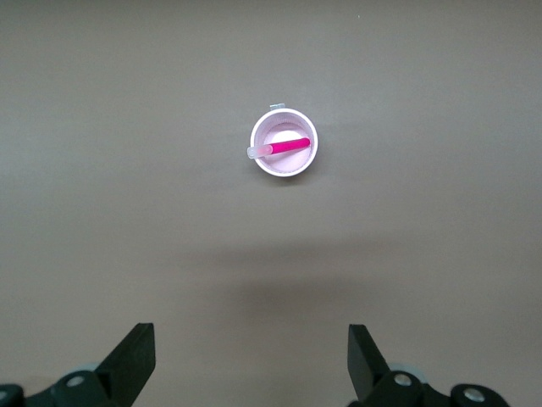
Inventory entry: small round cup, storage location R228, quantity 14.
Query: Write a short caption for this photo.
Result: A pink marker-like object rests across a small pale round cup on a plain grey surface.
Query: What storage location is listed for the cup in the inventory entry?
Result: Location R228.
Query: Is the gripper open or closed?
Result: It's open.
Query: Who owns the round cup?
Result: The photo doesn't show who owns the cup, so I can't tell.
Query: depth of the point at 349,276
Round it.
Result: 21 inches
